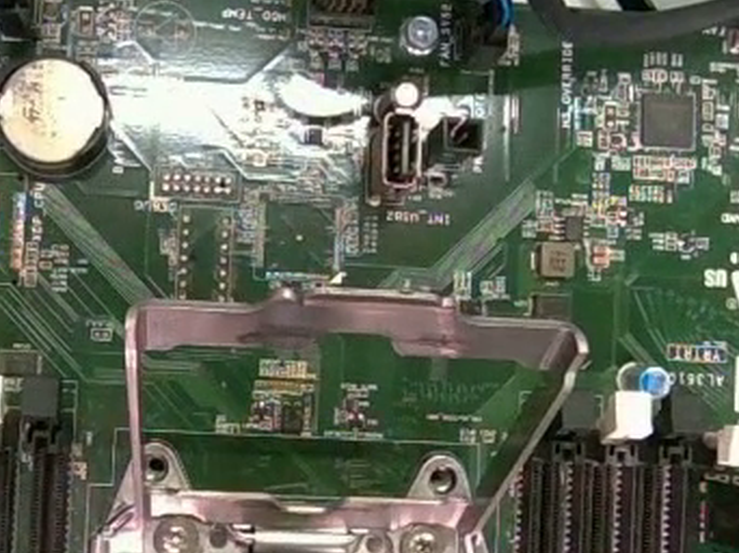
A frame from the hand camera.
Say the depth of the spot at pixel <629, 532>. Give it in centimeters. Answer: ~17.2cm.
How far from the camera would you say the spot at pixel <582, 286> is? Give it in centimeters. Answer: ~18.0cm.
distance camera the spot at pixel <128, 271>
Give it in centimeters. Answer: ~16.3cm.
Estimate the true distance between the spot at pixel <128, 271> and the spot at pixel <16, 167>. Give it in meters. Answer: ~0.030m.
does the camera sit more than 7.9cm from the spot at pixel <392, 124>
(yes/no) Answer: Yes.
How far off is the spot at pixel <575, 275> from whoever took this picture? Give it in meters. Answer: ~0.181m.
